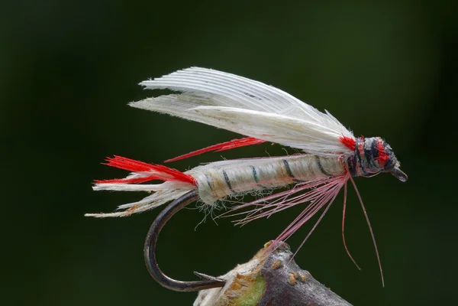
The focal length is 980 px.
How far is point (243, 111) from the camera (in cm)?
7.5
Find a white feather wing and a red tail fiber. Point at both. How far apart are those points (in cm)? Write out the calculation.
White feather wing: pixel (247, 110), depth ≈ 7.5 cm
Red tail fiber: pixel (220, 147), depth ≈ 8.0 cm
Gap across the image ≈ 0.4 cm
Depth gap = 8.0 − 7.5 = 0.5 cm
Straight-line distance = √(gap across the image² + depth gap²) = √(0.4² + 0.5²) = 0.6 cm
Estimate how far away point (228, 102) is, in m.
0.08
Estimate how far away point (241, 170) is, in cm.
7.7
